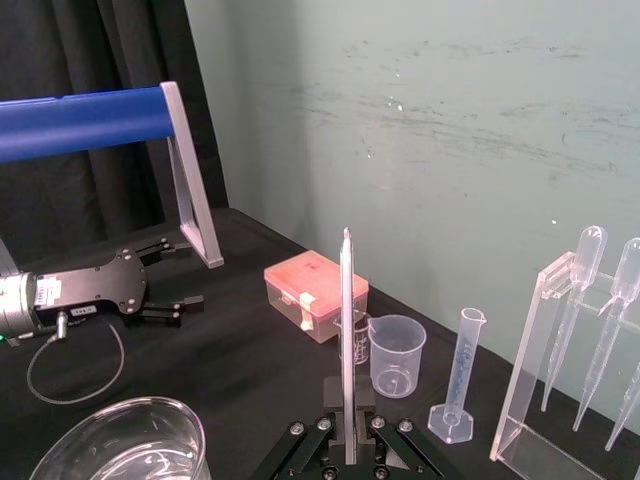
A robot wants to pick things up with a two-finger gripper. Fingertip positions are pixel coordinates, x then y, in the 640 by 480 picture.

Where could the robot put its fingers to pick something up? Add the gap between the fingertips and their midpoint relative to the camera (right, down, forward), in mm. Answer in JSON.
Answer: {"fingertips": [[442, 354], [487, 329]], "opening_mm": 53, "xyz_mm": [117, 79, 324]}

